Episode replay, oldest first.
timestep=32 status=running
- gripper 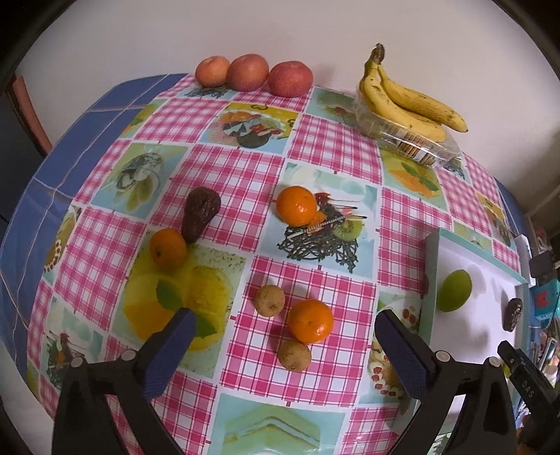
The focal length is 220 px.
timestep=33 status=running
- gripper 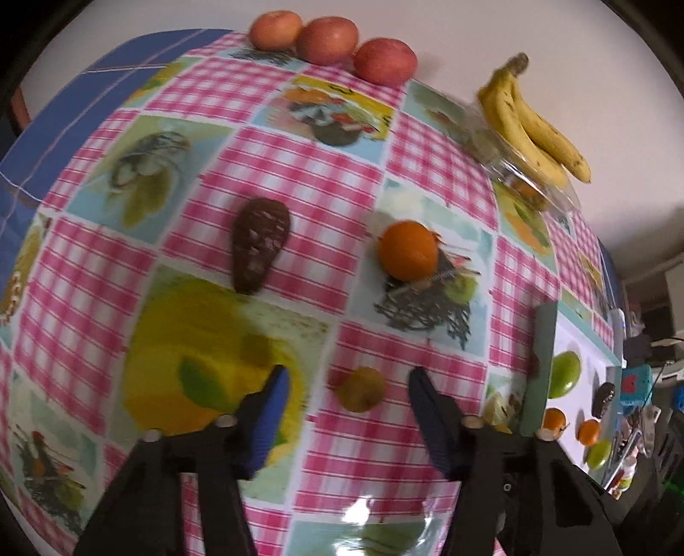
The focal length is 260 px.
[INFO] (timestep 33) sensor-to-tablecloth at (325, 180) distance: 17.6cm.
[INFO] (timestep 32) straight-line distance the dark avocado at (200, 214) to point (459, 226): 33.3cm.
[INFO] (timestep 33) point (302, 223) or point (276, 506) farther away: Point (302, 223).
